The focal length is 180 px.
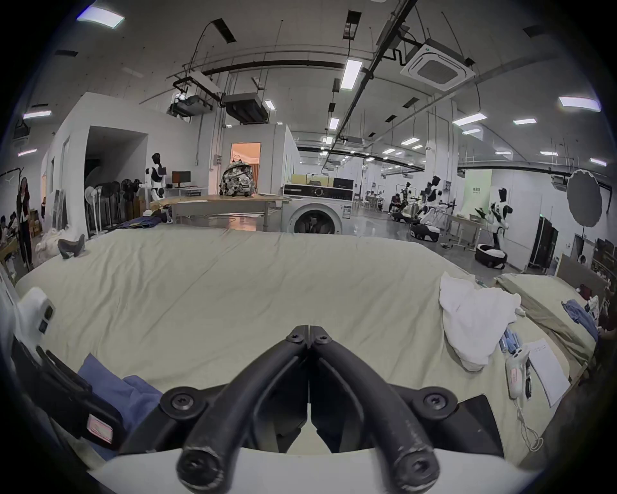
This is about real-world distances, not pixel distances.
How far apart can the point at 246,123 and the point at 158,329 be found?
704.5 centimetres

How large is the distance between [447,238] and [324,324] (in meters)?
5.57

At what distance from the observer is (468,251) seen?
10.971 feet

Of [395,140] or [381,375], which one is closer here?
[381,375]

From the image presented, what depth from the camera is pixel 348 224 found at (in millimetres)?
1552

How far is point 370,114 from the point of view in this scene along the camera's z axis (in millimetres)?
6996

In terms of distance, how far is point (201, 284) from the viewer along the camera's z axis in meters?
0.43

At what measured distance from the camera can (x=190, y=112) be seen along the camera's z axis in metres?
4.07

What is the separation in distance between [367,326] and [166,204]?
1189 mm

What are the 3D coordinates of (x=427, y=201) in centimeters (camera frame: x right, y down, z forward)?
(284.4, -109.4, 367.0)

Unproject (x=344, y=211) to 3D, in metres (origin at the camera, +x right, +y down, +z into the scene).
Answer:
(0.309, -0.299, 1.507)

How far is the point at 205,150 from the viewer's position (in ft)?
16.49

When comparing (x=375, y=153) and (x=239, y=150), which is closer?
(x=239, y=150)

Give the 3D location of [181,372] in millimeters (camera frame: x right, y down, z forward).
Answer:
(-202, 199, 197)

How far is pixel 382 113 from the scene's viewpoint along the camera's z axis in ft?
22.47

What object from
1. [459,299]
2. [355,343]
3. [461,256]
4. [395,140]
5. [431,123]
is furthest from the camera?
[395,140]

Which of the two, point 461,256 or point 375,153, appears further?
point 375,153

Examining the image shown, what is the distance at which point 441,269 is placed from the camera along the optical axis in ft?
2.10

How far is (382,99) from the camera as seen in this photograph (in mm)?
5601

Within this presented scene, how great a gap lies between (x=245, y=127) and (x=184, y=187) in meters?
3.04

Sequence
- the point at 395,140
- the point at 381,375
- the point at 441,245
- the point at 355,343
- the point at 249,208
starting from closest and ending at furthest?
the point at 381,375
the point at 355,343
the point at 249,208
the point at 441,245
the point at 395,140

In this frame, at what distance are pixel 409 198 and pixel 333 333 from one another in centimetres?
711.8

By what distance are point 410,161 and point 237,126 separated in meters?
7.52
